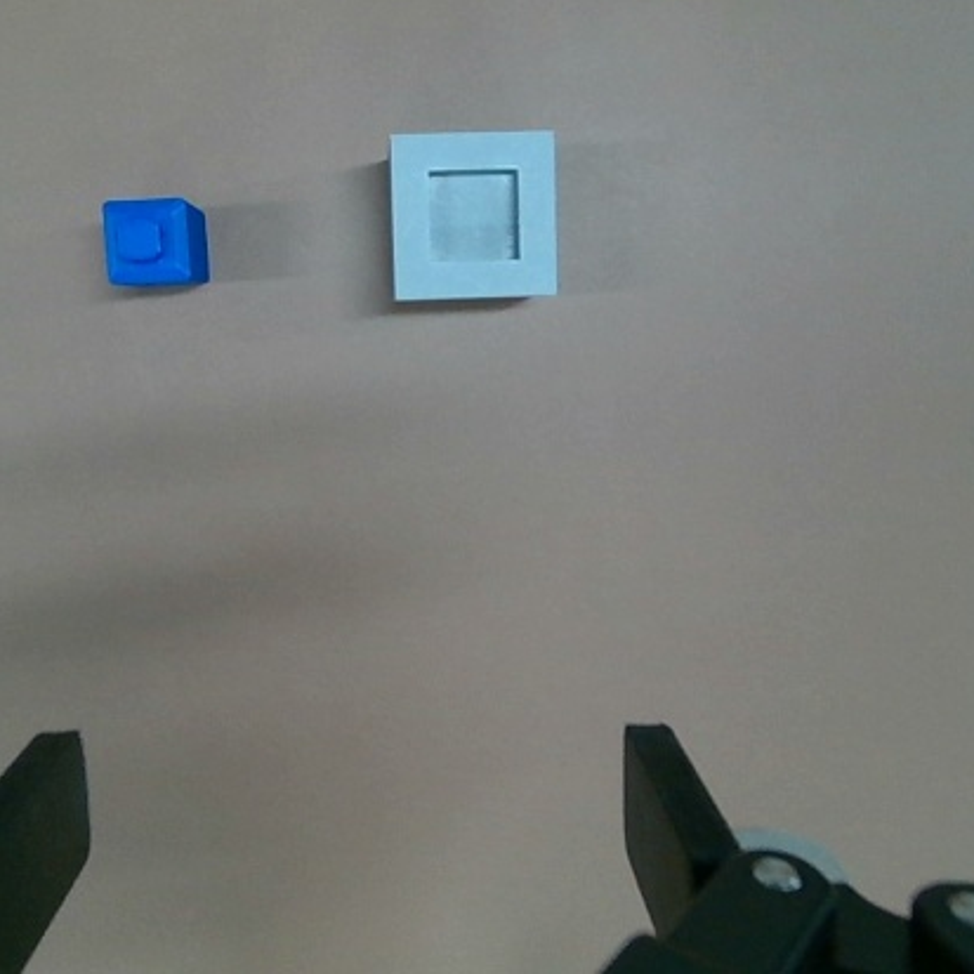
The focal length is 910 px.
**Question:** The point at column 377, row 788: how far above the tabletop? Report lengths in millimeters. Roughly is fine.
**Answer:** Its height is 0 millimetres.

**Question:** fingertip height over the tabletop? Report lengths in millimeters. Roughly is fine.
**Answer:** I'd estimate 436 millimetres.

